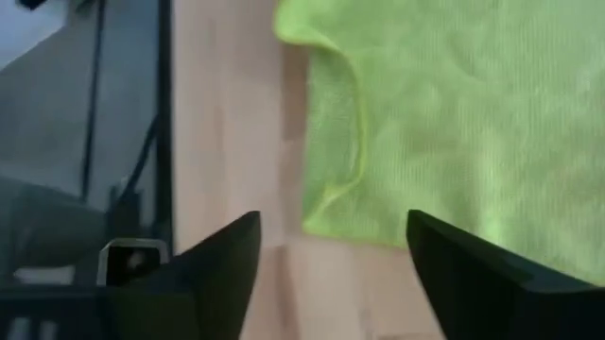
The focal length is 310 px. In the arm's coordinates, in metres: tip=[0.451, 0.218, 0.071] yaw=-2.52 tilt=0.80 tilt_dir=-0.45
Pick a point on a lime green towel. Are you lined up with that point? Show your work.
Lime green towel: pixel (457, 132)
Spot straight below the gripper: (382, 240)
Error right in the picture ≈ 0.045 m
Error up in the picture ≈ 0.055 m
Picture right, in the arm's axes = (cos(yaw), sin(yaw)) = (cos(-2.52), sin(-2.52)) = (-0.813, -0.582)
Picture up, in the arm's axes = (-sin(yaw), cos(yaw)) = (0.582, -0.813)
Move = error right × picture right + error up × picture up = 0.045 × (-0.813, -0.582) + 0.055 × (0.582, -0.813) = (-0.005, -0.071) m
Goal = tip + move = (0.451, 0.218) + (-0.005, -0.071) = (0.446, 0.147) m
Length of the move = √((-0.005)² + (-0.071)²) = 0.071 m
Lined up (within 0.02 m)? 0.071 ≥ 0.02, so no
